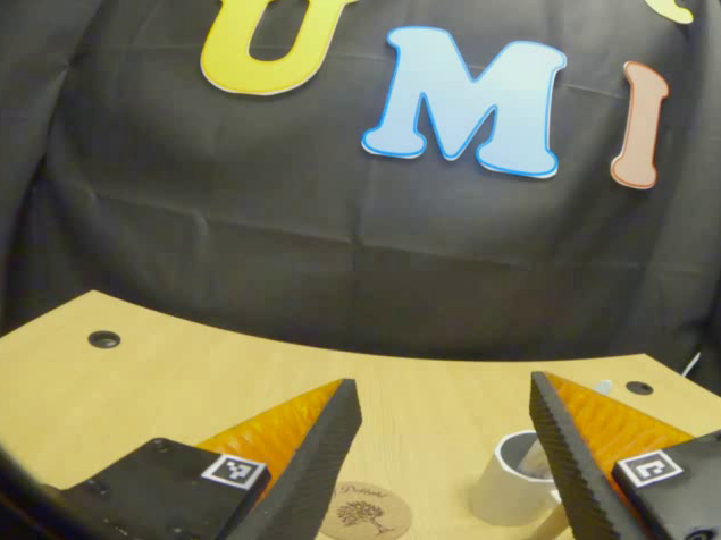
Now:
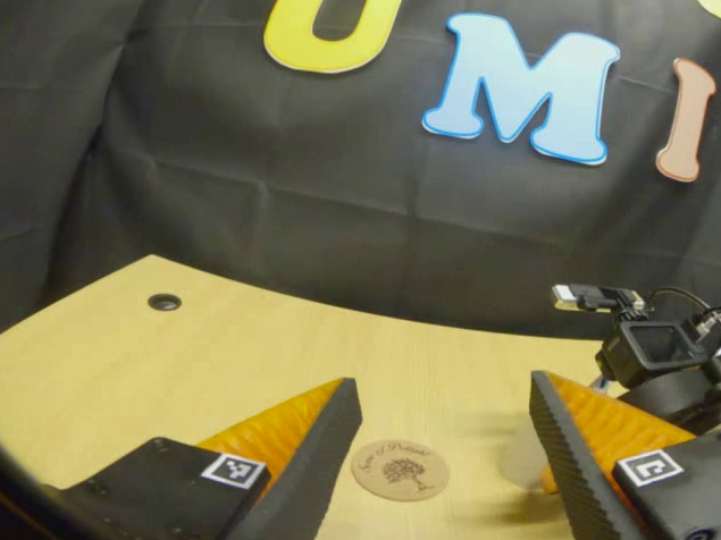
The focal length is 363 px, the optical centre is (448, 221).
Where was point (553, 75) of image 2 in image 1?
[497, 87]
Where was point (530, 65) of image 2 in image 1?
[473, 77]
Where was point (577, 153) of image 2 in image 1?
[526, 167]
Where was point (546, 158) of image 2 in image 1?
[494, 174]
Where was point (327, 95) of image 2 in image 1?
[264, 119]
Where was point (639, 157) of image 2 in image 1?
[592, 166]
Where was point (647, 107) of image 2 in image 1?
[598, 114]
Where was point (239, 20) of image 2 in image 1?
[177, 42]
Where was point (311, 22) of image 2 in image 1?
[248, 41]
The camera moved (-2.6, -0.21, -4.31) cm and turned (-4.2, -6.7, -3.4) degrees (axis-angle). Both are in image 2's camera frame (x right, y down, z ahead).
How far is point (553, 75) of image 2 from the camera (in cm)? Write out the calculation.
Match in image 1: (497, 87)
Lens distortion: too large to triangulate
Depth: about 76.3 cm
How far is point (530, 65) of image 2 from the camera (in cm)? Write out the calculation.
Match in image 1: (473, 77)
Lens distortion: too large to triangulate
Depth: about 76.7 cm
